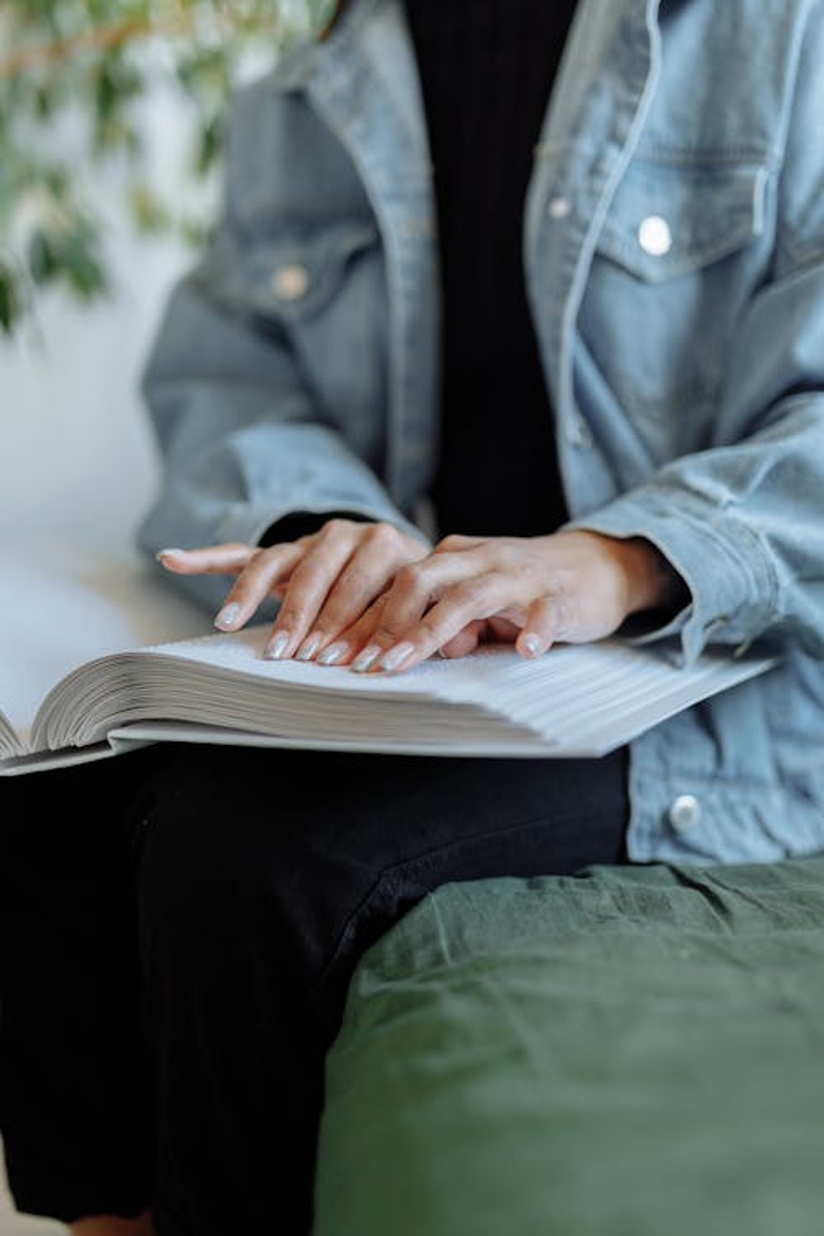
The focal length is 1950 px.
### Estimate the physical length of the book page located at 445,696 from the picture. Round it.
I make the book page located at 445,696 about 28 centimetres.

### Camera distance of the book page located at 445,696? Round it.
86 centimetres or so.

